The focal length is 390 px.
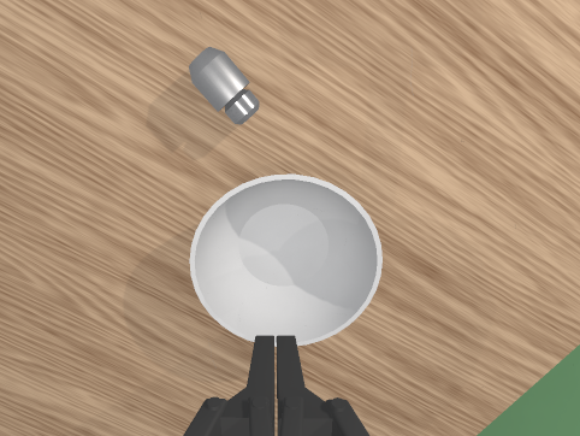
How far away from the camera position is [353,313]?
243mm

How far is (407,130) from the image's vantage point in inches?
9.43

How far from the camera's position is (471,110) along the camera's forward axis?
238mm

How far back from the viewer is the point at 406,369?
0.30m

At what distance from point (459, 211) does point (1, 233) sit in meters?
0.31

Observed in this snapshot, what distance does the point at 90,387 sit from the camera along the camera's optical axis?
295 millimetres

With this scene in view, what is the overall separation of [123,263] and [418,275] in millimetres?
205

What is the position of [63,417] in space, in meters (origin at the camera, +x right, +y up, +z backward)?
(-0.188, -0.166, -0.304)

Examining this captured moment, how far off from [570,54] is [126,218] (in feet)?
0.92

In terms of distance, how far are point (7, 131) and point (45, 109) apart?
29mm

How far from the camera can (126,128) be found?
9.01 inches

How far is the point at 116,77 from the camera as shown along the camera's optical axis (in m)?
0.22

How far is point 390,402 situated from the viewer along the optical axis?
0.31 metres

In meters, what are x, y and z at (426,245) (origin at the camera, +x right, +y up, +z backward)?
(0.091, -0.019, -0.267)

